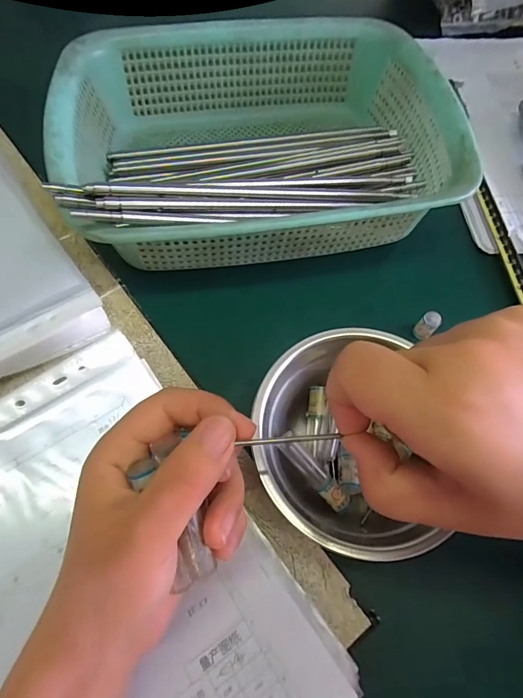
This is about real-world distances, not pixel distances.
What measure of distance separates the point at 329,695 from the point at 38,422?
20.9 centimetres

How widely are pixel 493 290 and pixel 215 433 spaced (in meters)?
0.281

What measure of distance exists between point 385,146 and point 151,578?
35.3cm

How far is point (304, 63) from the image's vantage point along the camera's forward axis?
0.375 meters

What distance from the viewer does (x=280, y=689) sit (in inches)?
7.62

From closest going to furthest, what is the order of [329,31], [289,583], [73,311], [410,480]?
[410,480] < [289,583] < [73,311] < [329,31]

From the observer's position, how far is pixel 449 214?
0.364 meters

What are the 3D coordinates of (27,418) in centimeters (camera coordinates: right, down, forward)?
(-13.7, 4.1, 23.7)

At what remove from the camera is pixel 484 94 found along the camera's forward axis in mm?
427

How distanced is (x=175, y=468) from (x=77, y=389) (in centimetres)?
12.4

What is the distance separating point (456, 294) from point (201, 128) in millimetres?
288

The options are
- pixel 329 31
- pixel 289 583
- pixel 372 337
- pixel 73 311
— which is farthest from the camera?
pixel 329 31

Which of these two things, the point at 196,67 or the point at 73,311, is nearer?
the point at 73,311

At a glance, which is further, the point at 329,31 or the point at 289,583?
the point at 329,31

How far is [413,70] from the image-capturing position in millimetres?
338

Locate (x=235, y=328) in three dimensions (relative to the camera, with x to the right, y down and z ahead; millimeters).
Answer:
(-21, -16, 321)

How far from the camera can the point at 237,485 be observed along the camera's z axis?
0.590ft

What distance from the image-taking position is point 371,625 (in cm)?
22.9

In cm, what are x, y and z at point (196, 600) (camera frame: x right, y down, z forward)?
(-3.4, 13.1, 21.0)

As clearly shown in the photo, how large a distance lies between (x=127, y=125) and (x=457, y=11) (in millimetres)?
394

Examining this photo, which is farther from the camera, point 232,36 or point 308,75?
point 308,75

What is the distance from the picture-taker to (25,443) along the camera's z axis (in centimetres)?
23.5

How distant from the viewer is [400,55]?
0.344 metres
